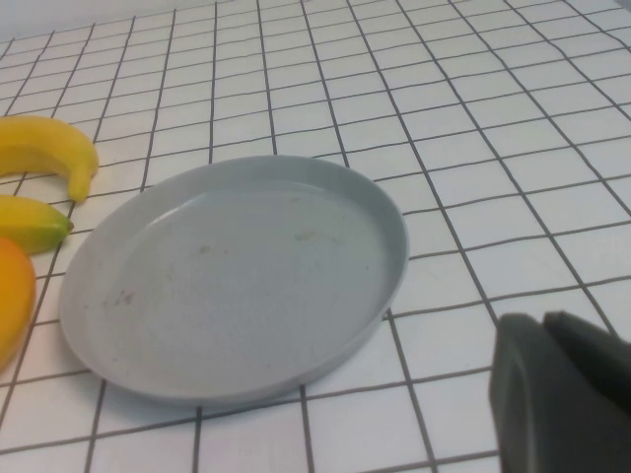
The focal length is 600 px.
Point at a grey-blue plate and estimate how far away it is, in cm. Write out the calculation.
Location: (236, 276)
Edges: (77, 357), (395, 206)
Apparent span = √((395 − 77)² + (357 − 206)²) = 352 px
Actual span ≈ 18.8 cm
Distance from the camera = focal length × actual span / apparent span = 600 × 18.8 / 352 = 32.0 cm
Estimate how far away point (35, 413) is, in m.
0.291
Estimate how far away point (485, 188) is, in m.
0.370
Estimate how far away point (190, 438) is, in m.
0.268
